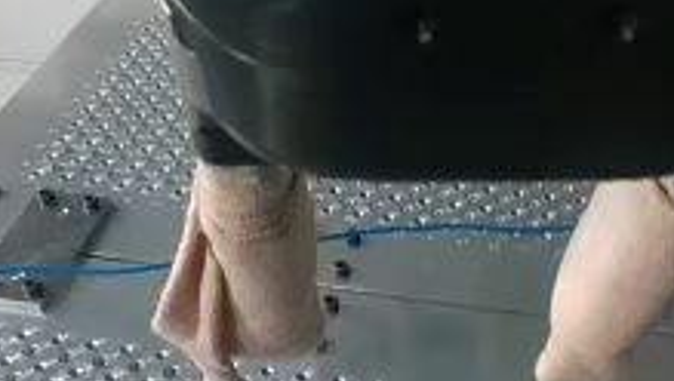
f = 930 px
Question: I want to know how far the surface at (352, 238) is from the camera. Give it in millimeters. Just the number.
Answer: 580

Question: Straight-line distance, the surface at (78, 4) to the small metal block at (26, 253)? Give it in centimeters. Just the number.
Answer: 140.8

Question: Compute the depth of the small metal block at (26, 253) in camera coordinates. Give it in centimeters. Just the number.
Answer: 57.5

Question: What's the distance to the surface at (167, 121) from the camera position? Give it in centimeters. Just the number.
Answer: 69.0

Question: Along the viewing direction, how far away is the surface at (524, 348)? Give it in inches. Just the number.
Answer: 19.8

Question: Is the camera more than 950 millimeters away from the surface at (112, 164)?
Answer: No

